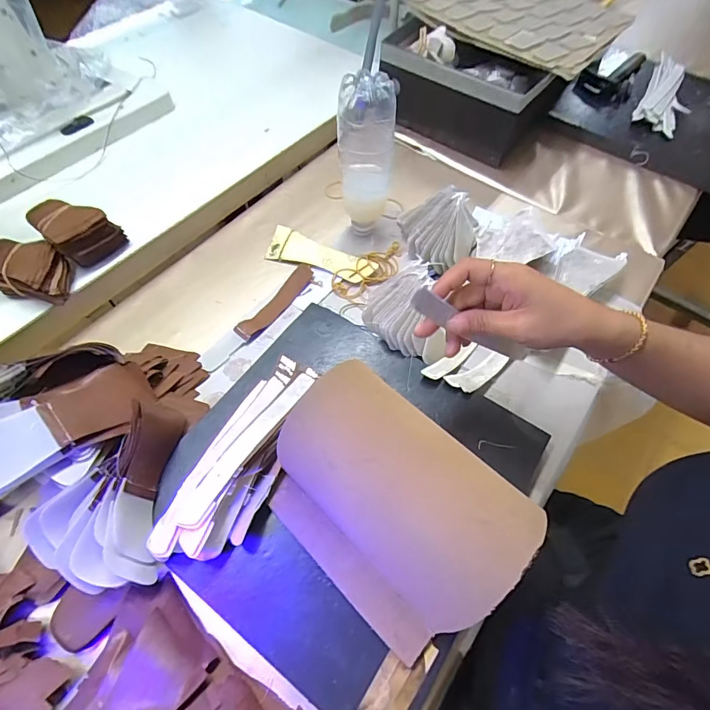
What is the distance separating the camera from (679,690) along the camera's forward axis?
169 mm

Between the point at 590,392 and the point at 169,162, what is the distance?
1527 millimetres

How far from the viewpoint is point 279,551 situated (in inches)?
14.69

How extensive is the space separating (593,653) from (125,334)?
52.4 cm

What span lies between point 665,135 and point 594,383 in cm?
51.7

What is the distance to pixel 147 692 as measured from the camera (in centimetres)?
30.4

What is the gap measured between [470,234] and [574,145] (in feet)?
1.088

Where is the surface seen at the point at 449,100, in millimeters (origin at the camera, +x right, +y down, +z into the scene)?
(145, -392, 643)

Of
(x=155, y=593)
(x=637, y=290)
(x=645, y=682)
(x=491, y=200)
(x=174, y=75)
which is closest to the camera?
(x=645, y=682)

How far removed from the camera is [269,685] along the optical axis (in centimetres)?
34.2

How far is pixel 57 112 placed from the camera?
2.006 ft

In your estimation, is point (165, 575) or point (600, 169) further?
point (600, 169)

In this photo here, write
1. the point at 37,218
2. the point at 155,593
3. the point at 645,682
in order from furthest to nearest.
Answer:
the point at 37,218, the point at 155,593, the point at 645,682

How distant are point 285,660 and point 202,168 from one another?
1.556 metres

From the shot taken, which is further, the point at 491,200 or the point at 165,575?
the point at 491,200

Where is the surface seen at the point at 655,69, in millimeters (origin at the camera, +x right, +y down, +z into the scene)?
(562, -535, 783)

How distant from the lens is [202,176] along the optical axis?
5.013 ft

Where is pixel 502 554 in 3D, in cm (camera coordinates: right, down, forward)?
(9.1, 12.3, 25.8)

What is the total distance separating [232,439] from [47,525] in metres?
0.156

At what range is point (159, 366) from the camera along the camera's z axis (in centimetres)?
46.4

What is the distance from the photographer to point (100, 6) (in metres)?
1.024

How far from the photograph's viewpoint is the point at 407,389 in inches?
17.73

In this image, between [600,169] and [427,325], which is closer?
[427,325]
